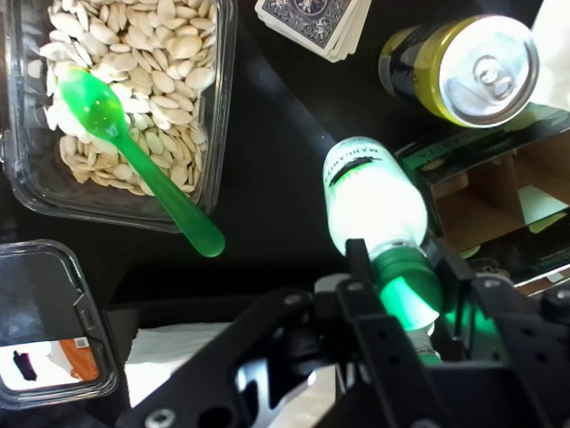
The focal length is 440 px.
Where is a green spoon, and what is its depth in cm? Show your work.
Position in the image: (91, 98)
Endpoints: (66, 68), (212, 256)
Apparent size = √((212 − 66)² + (256 − 68)²) = 238 px
Actual size ≈ 15.9 cm
Depth = focal length × actual size / apparent size = 440 × 15.9 / 238 = 29.4 cm
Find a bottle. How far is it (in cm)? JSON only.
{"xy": [373, 198], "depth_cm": 19.4}
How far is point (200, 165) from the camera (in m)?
0.33
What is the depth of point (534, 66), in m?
0.23
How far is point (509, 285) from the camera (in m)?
0.13
